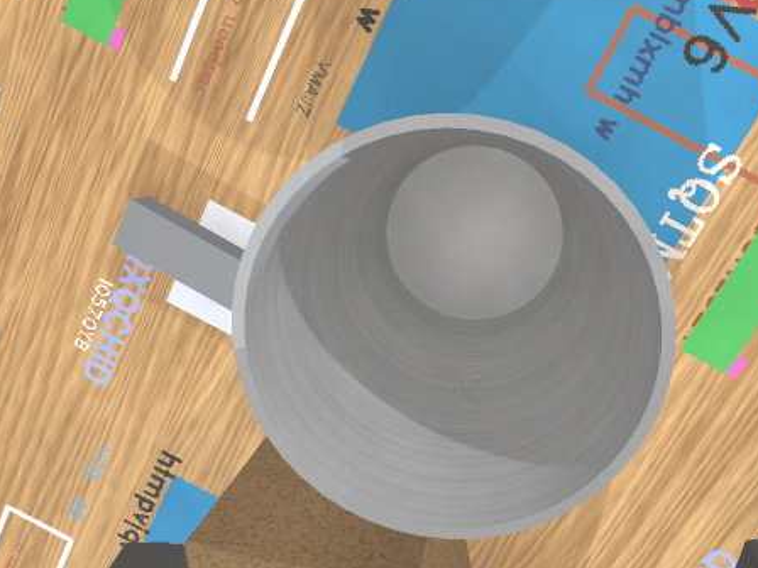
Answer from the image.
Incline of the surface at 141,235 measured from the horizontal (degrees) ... 0
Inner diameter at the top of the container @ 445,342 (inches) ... 3.4
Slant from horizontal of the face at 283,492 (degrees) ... 90
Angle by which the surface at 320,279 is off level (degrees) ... 89
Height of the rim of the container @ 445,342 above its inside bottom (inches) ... 5.6
